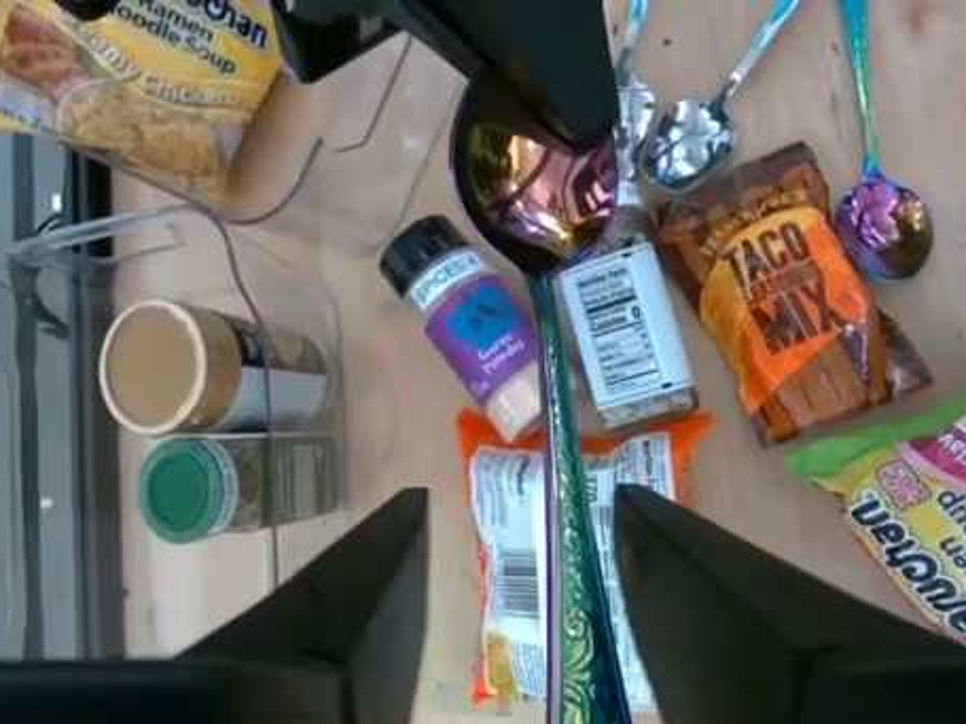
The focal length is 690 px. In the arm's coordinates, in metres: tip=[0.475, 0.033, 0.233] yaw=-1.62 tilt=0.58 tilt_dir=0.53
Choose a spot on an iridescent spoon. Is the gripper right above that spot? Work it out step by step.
Iridescent spoon: at (534, 172)
Going straight down, the gripper lands at: (638, 485)
Gap right in the picture: about -0.001 m
Gap up in the picture: about 0.066 m
Picture right, in the arm's axes = (cos(yaw), sin(yaw)) = (cos(-1.62), sin(-1.62)) = (-0.049, -0.999)
Picture up, in the arm's axes = (-sin(yaw), cos(yaw)) = (0.999, -0.049)
Move = gap right * picture right + gap up * picture up = -0.001 * (-0.049, -0.999) + 0.066 * (0.999, -0.049) = (0.066, -0.002) m
Target = tip + move = (0.475, 0.033) + (0.066, -0.002) = (0.541, 0.031) m
Distance to move = sqrt(0.066^2 + (-0.002)^2) = 0.066 m
Lined up (within 0.02 m)? 0.066 >= 0.02, so no
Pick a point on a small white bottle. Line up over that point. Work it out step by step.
Small white bottle: at (634, 337)
Going straight down, the gripper lands at: (638, 485)
Gap right in the picture: about 0.004 m
Gap up in the picture: about 0.062 m
Picture right, in the arm's axes = (cos(yaw), sin(yaw)) = (cos(-1.62), sin(-1.62)) = (-0.049, -0.999)
Picture up, in the arm's axes = (-sin(yaw), cos(yaw)) = (0.999, -0.049)
Move = gap right * picture right + gap up * picture up = 0.004 * (-0.049, -0.999) + 0.062 * (0.999, -0.049) = (0.062, -0.007) m
Target = tip + move = (0.475, 0.033) + (0.062, -0.007) = (0.537, 0.026) m
Distance to move = sqrt(0.062^2 + (-0.007)^2) = 0.062 m
Lined up already (within 0.02 m)? 0.062 >= 0.02, so no
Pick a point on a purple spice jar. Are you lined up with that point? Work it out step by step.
Purple spice jar: at (477, 318)
Going straight down, the gripper lands at: (638, 485)
Gap right in the picture: about -0.065 m
Gap up in the picture: about 0.076 m
Picture right, in the arm's axes = (cos(yaw), sin(yaw)) = (cos(-1.62), sin(-1.62)) = (-0.049, -0.999)
Picture up, in the arm's axes = (-sin(yaw), cos(yaw)) = (0.999, -0.049)
Move = gap right * picture right + gap up * picture up = -0.065 * (-0.049, -0.999) + 0.076 * (0.999, -0.049) = (0.079, 0.061) m
Target = tip + move = (0.475, 0.033) + (0.079, 0.061) = (0.554, 0.094) m
Distance to move = sqrt(0.079^2 + 0.061^2) = 0.100 m
Lined up (within 0.02 m)? 0.100 >= 0.02, so no
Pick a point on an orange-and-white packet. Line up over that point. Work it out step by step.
Orange-and-white packet: at (507, 553)
Going straight down, the gripper lands at: (638, 485)
Gap right in the picture: about -0.057 m
Gap up in the picture: about -0.031 m
Picture right, in the arm's axes = (cos(yaw), sin(yaw)) = (cos(-1.62), sin(-1.62)) = (-0.049, -0.999)
Picture up, in the arm's axes = (-sin(yaw), cos(yaw)) = (0.999, -0.049)
Move = gap right * picture right + gap up * picture up = -0.057 * (-0.049, -0.999) + (-0.031) * (0.999, -0.049) = (-0.028, 0.058) m
Target = tip + move = (0.475, 0.033) + (-0.028, 0.058) = (0.447, 0.091) m
Distance to move = sqrt((-0.028)^2 + 0.058^2) = 0.064 m
Lined up already (within 0.02 m)? 0.064 >= 0.02, so no
